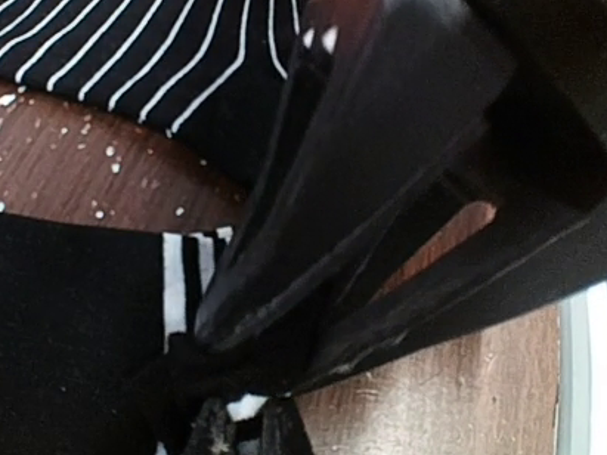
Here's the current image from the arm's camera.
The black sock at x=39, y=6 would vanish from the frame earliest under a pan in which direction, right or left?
right
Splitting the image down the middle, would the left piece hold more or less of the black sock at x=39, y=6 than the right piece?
more
